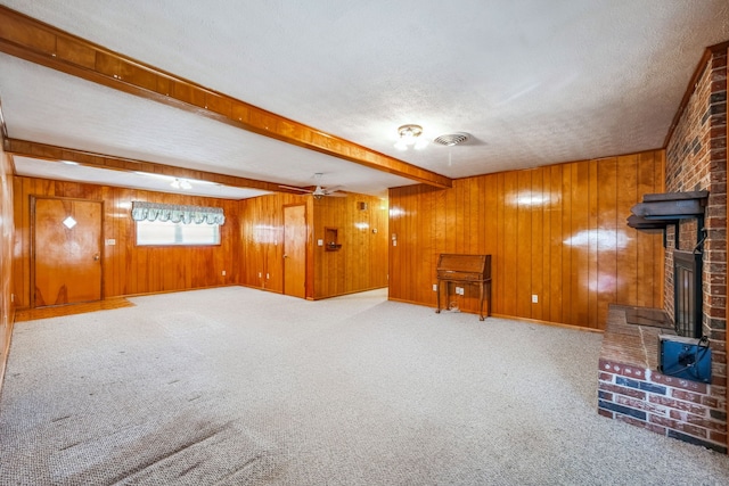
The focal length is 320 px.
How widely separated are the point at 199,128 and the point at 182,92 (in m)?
0.98

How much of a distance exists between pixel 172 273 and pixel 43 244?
2227mm

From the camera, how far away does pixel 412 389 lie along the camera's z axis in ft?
8.46

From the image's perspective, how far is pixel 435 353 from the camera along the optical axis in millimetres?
3400

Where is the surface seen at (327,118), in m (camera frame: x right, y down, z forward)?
(-0.32, -1.09, 2.80)

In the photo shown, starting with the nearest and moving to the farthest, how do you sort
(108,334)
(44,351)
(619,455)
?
(619,455) < (44,351) < (108,334)

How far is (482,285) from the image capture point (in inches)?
192

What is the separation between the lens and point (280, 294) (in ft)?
23.4

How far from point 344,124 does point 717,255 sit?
2.76 m

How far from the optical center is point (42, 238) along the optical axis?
5.54 meters

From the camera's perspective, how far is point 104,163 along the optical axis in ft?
13.1

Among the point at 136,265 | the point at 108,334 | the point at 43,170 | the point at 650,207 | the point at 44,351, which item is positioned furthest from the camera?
the point at 136,265

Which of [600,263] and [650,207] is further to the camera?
[600,263]

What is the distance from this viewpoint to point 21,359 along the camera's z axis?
10.5 ft

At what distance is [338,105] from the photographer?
253 centimetres

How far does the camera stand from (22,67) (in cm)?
199

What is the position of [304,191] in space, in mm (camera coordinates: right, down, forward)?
(-1163, -997, 6203)

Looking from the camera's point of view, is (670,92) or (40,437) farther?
(670,92)

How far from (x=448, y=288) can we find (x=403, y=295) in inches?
38.5

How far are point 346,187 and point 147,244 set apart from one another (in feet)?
14.9

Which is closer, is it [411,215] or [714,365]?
[714,365]

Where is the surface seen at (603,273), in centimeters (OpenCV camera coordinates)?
(309, 40, 413)

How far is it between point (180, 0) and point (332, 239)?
5504 mm
